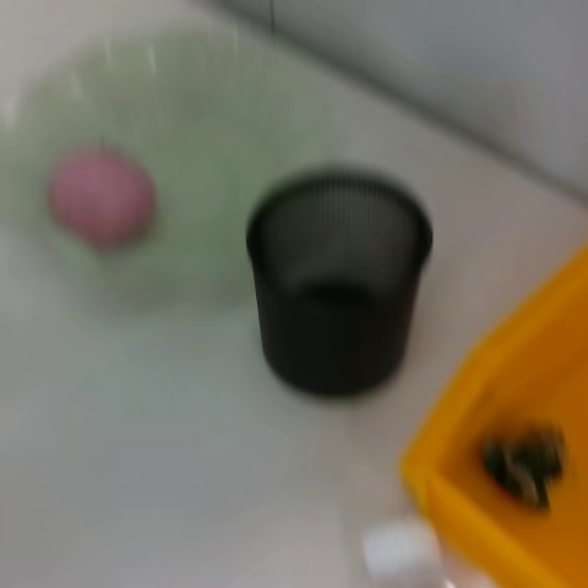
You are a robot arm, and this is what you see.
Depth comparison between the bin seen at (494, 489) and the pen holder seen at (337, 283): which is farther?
The pen holder.
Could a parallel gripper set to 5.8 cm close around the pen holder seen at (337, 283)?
No.
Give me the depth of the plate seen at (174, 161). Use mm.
Around 518 mm.
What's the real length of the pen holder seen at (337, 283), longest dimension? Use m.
Around 0.116 m.
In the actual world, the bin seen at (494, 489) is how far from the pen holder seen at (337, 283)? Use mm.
Around 133 mm.
